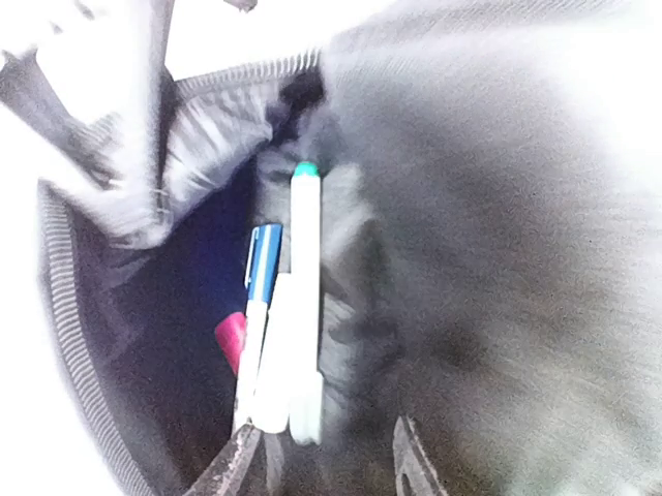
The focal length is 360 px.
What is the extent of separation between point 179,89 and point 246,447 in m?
0.090

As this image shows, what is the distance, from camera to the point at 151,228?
3.64 inches

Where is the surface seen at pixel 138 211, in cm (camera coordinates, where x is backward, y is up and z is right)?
(-8.7, 1.0, -5.0)

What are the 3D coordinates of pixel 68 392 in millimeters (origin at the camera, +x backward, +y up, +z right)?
(-72, -38, -67)

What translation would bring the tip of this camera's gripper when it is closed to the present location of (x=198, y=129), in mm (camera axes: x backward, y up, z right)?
(7, 85, -35)

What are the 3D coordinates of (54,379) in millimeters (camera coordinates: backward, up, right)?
(-70, -34, -70)

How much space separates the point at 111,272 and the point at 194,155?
4.6cm

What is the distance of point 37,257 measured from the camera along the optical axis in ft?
0.232

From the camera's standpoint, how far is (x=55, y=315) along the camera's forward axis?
0.073 metres

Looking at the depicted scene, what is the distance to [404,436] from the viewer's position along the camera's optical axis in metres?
0.081

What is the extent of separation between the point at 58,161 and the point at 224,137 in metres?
0.046

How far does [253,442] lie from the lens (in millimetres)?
78

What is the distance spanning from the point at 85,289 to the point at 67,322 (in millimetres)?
11

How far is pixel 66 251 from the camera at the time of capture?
75 mm

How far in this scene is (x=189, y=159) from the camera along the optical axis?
0.284ft

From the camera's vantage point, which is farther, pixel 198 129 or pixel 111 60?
pixel 198 129

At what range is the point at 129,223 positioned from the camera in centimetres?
8.9

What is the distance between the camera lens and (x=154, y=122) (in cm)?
7.2

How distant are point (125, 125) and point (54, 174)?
23mm

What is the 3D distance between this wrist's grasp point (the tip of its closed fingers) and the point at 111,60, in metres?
0.112
